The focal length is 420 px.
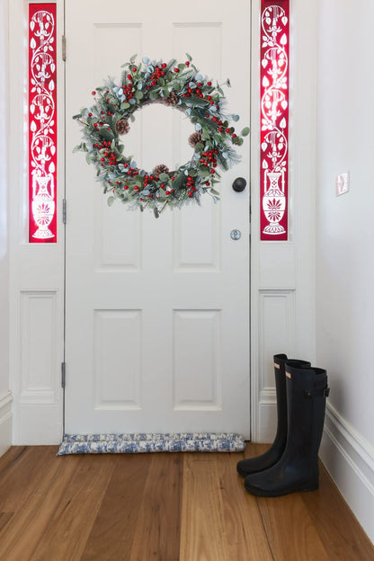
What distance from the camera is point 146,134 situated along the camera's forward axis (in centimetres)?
188

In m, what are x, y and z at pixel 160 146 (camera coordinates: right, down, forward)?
(-0.12, -0.60, 1.88)

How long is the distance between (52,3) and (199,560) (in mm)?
2215

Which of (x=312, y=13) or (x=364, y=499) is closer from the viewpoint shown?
(x=364, y=499)

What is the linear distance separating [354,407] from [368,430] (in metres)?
0.12

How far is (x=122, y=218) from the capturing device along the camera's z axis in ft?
6.23

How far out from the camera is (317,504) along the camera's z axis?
139 cm

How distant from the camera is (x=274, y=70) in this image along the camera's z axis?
74.2 inches

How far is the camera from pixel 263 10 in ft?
6.19

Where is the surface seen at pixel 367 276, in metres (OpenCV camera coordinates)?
(0.56, -0.01, 1.30)

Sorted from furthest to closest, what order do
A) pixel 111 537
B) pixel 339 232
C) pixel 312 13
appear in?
1. pixel 312 13
2. pixel 339 232
3. pixel 111 537

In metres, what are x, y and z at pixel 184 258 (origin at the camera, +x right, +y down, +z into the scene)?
(-0.01, -0.10, 1.90)

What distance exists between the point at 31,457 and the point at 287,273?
1.34 meters

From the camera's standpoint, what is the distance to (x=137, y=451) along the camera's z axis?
1.78 metres

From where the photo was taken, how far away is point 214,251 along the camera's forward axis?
1902 mm

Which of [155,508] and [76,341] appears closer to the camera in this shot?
[155,508]

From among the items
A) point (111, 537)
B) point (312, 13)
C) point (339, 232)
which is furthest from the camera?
point (312, 13)

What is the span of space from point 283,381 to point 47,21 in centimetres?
186

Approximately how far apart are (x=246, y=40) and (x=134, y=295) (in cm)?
123

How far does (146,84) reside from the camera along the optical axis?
186 cm

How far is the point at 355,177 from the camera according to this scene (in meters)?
1.41

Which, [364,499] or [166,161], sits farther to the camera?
[166,161]

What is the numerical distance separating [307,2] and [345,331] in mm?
1441
